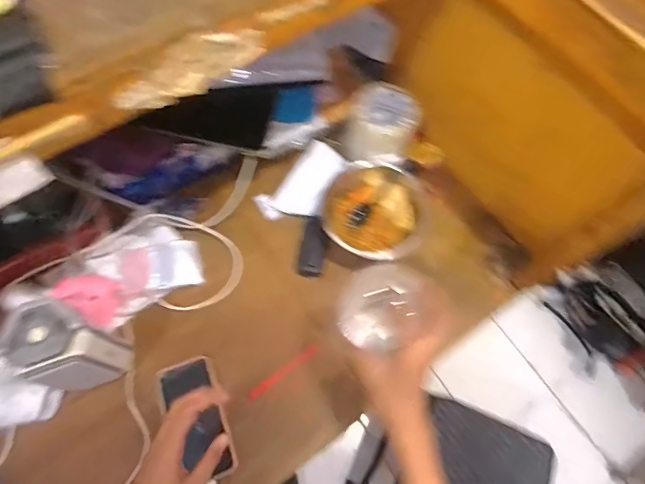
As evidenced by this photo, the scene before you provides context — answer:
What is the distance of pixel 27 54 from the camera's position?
0.324 meters

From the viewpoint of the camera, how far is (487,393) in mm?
1425

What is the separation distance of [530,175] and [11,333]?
73.6 cm

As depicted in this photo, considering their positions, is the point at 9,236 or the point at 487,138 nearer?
the point at 9,236

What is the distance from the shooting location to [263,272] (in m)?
0.692

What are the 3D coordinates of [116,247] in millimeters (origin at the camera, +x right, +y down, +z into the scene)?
(-337, 8, 666)

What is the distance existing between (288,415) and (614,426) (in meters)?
1.370

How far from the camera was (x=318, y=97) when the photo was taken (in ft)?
2.287

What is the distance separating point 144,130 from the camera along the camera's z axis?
0.644 metres

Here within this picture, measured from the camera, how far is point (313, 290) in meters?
0.692

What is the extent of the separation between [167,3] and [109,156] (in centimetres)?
33.5

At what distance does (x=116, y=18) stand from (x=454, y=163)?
59.9 centimetres

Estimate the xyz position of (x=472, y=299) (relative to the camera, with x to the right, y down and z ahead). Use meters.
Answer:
(0.247, 0.095, 0.672)

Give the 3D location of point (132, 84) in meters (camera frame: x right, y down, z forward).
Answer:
(-0.164, -0.136, 0.353)

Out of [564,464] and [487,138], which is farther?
[564,464]

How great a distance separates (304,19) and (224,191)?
359mm

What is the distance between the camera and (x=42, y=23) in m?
0.338

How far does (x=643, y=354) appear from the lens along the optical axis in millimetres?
1355

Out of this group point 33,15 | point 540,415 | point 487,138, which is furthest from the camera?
point 540,415

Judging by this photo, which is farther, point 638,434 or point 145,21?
point 638,434

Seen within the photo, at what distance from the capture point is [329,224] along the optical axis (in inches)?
28.12

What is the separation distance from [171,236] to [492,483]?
0.811 metres

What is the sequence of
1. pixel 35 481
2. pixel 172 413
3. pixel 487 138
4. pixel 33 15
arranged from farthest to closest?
1. pixel 487 138
2. pixel 35 481
3. pixel 172 413
4. pixel 33 15
